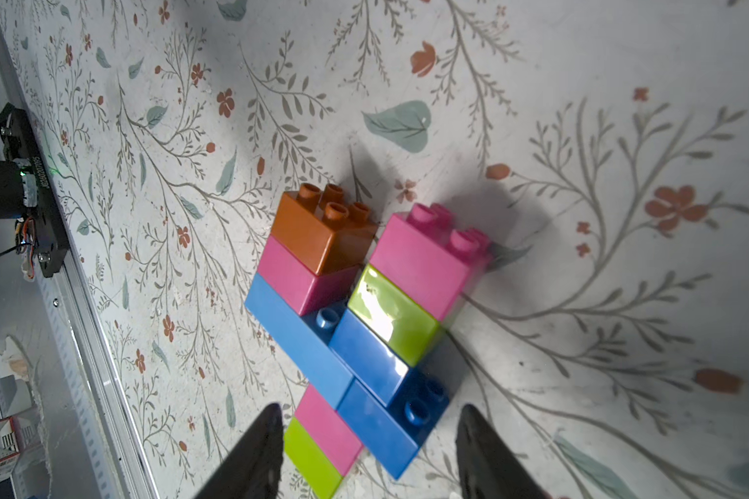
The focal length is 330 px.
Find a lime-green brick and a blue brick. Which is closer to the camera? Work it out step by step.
Lime-green brick: pixel (391, 315), depth ~ 11.6 cm
Blue brick: pixel (302, 339), depth ~ 13.9 cm
Comparison: 11.6 < 13.9
Closer: lime-green brick
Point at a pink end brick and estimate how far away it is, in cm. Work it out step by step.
Pixel: (433, 259)
Endpoints: (402, 289), (452, 227)
Span in the image = sqrt((452 - 402)**2 + (289 - 227)**2) = 80 px
Real span ~ 2.6 cm
Distance from the camera = focal length * real span / span in the image = 330 * 2.6 / 80 = 10.7 cm
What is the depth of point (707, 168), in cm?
9.2
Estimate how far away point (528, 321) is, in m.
0.120
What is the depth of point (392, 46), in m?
0.140
